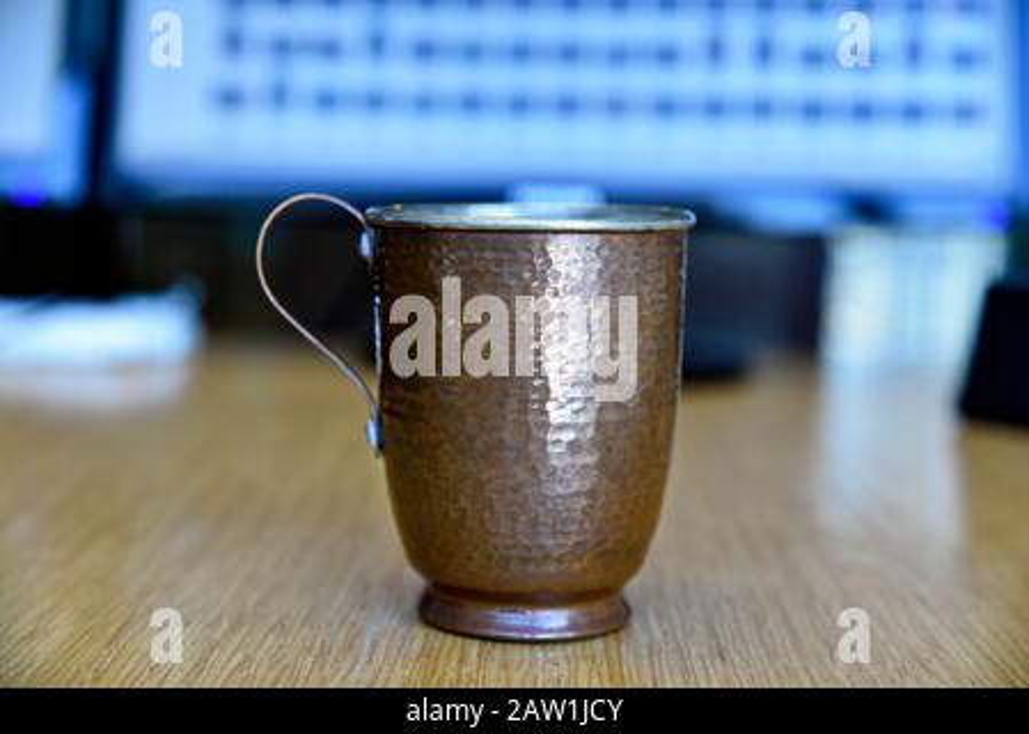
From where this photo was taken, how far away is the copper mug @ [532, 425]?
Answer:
613 millimeters
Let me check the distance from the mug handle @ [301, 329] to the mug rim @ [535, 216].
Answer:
65 millimeters
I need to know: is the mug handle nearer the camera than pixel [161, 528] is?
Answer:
yes
